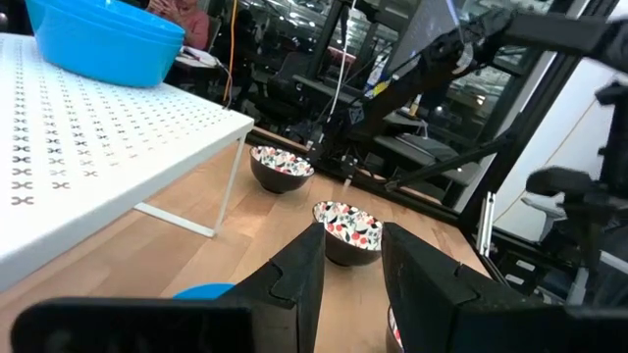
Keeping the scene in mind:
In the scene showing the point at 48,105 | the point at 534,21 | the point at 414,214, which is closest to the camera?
the point at 48,105

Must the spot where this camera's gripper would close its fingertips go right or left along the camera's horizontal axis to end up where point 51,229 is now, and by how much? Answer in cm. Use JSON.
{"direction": "left", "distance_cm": 10.2}

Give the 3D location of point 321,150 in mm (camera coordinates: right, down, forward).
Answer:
(11, -72, 766)

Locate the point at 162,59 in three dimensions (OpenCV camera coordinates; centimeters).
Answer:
(-13.4, -10.5, 27.3)

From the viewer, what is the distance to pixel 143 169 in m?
0.166

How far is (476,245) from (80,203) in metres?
0.762

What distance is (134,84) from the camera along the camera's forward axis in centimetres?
27.5

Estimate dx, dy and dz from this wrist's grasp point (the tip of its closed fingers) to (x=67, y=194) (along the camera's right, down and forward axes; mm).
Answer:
(-111, -13, 17)

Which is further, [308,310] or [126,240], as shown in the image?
[126,240]

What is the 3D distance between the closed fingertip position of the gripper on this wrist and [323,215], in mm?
363

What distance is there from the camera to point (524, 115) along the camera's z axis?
27.72 inches

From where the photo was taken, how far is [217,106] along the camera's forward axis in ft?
1.127

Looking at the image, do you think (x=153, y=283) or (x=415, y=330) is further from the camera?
(x=153, y=283)

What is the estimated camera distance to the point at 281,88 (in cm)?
281.7

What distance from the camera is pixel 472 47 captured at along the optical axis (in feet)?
1.652

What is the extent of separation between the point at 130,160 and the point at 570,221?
0.437 metres

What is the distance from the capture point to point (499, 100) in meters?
3.278

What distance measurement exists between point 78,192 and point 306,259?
0.367 ft

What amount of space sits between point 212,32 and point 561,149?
9.072 ft

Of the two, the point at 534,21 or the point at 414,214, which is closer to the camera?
the point at 534,21

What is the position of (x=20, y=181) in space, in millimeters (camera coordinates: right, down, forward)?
(-116, 1, 123)

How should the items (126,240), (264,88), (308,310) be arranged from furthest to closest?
(264,88) → (126,240) → (308,310)

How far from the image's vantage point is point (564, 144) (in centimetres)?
223.5

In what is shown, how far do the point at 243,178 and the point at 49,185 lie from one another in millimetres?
454

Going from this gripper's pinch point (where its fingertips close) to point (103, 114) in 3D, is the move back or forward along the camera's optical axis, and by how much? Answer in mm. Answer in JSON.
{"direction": "forward", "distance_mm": 101}

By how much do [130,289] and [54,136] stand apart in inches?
6.74

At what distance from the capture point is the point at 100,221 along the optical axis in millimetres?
132
